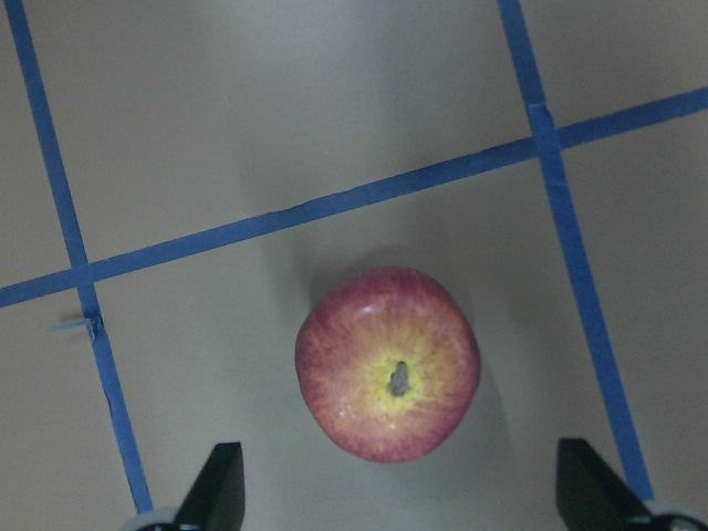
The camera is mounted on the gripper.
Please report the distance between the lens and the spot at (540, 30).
9.1 in.
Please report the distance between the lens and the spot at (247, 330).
9.9 in.
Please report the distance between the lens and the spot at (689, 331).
9.1 in.
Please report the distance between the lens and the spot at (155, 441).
10.2 in.
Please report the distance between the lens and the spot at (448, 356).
8.1 in.
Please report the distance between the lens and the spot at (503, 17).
9.2 in.
